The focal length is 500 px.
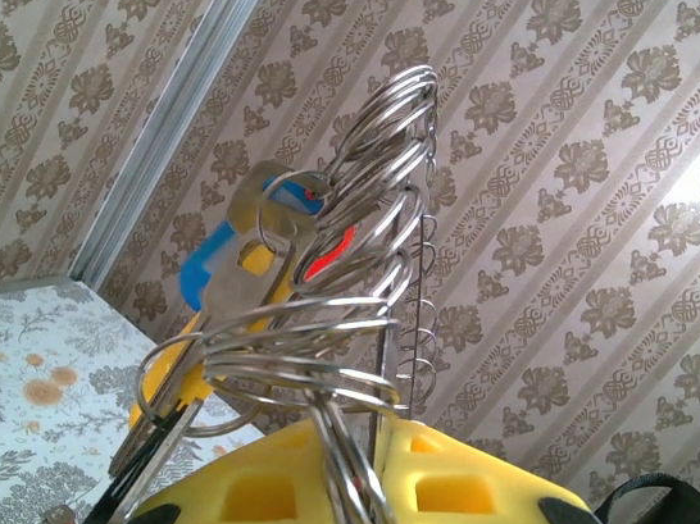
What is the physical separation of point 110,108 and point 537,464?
772mm

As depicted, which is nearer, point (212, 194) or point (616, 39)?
point (616, 39)

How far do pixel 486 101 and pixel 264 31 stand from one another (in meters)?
0.343

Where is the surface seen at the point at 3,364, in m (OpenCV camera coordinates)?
(-0.396, 0.117, 0.563)

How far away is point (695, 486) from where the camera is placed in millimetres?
645

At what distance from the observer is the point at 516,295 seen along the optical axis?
0.683m

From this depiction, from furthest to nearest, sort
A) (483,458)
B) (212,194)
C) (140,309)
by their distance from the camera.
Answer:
(140,309) > (212,194) > (483,458)

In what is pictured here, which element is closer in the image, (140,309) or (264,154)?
(264,154)

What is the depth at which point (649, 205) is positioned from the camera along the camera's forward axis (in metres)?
0.632

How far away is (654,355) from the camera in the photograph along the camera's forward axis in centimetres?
64.5

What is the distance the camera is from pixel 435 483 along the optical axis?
71 millimetres

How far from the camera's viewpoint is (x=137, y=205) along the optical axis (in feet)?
2.665

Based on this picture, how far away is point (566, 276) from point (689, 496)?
1.489 feet

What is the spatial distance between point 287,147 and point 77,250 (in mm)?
391

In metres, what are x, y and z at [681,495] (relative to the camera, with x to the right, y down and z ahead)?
(0.161, 0.114, 0.241)

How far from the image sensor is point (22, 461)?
1.567 feet

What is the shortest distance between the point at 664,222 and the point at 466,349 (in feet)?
0.992

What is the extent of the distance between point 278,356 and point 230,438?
2.194 ft

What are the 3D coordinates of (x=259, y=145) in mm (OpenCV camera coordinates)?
(-137, -177, 757)

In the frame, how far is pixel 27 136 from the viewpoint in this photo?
59.8 centimetres

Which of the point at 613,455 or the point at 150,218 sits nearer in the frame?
the point at 613,455

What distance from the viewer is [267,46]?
2.430 feet

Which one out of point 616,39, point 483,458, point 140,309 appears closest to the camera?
point 483,458
